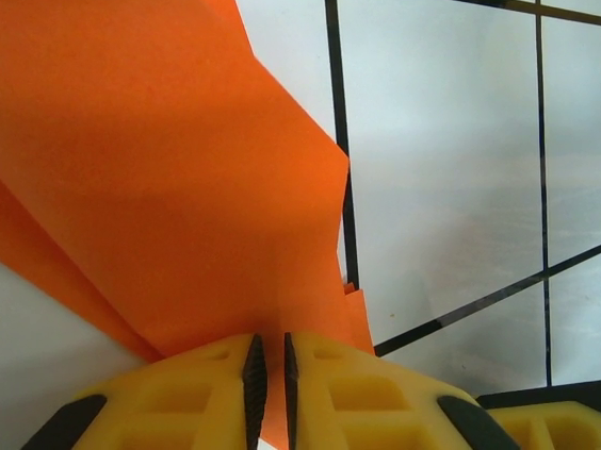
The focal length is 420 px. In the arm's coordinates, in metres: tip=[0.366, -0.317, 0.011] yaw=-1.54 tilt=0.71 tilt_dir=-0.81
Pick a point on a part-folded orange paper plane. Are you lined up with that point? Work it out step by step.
Part-folded orange paper plane: at (115, 149)
Where the gripper would land if lowered vertically: (270, 350)
Error right in the picture ≈ -0.035 m
Error up in the picture ≈ 0.042 m
Picture right, in the arm's axes = (cos(yaw), sin(yaw)) = (cos(-1.54), sin(-1.54)) = (0.031, -1.000)
Picture up, in the arm's axes = (-sin(yaw), cos(yaw)) = (1.000, 0.031)
Move = error right × picture right + error up × picture up = -0.035 × (0.031, -1.000) + 0.042 × (1.000, 0.031) = (0.041, 0.036) m
Goal = tip + move = (0.366, -0.317) + (0.041, 0.036) = (0.407, -0.281) m
Length of the move = √(0.041² + 0.036²) = 0.055 m
Lined up (within 0.02 m)? 0.055 ≥ 0.02, so no
